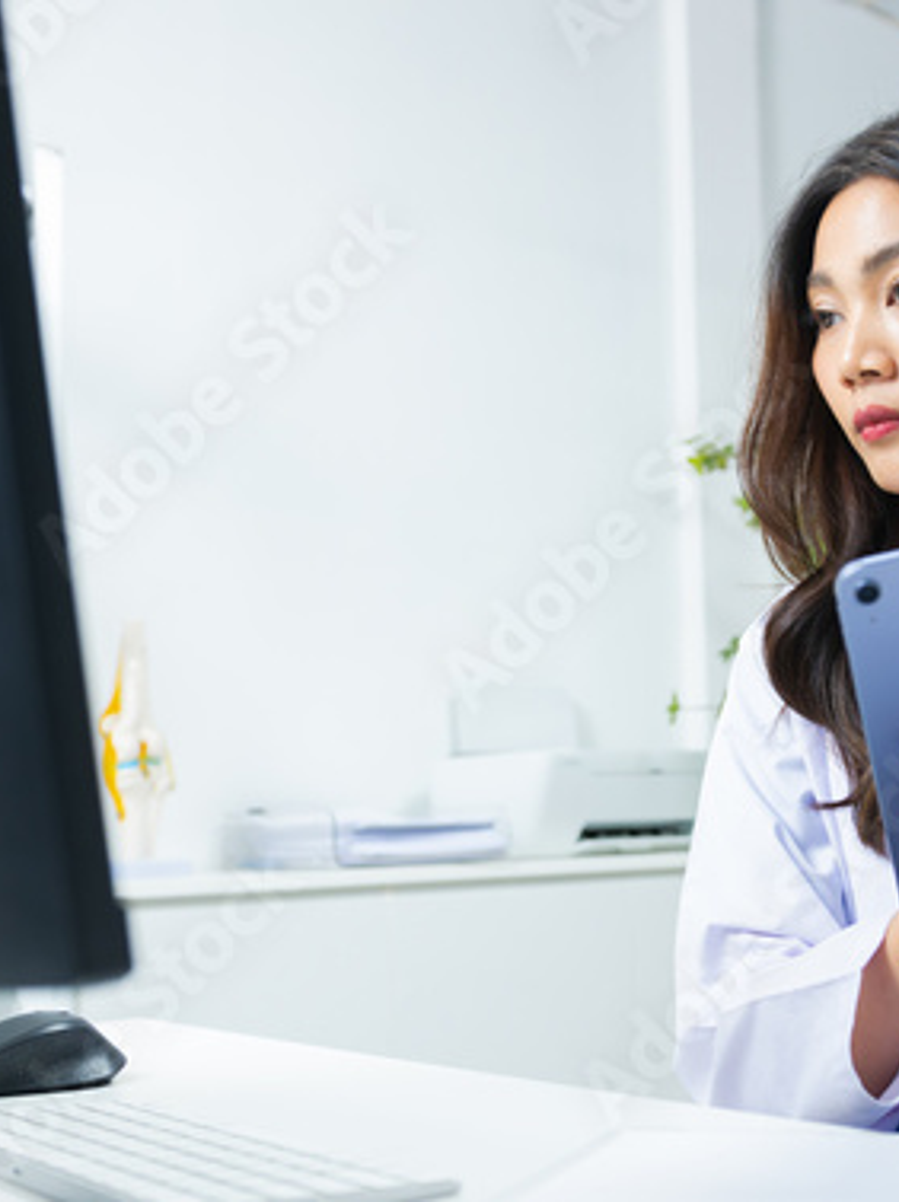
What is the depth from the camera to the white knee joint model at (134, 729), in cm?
228.9
